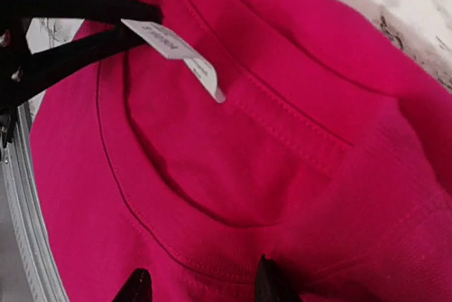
[request] Can you tell me if the red cloth at pixel (x=336, y=165) is right or left of the label at pixel (x=162, y=39) in this shot?
A: right B: left
[reply] A
[request] Choose down or up: on screen, which way is the red cloth at pixel (x=336, y=165) from the label at pixel (x=162, y=39)?
A: down B: up
[reply] A
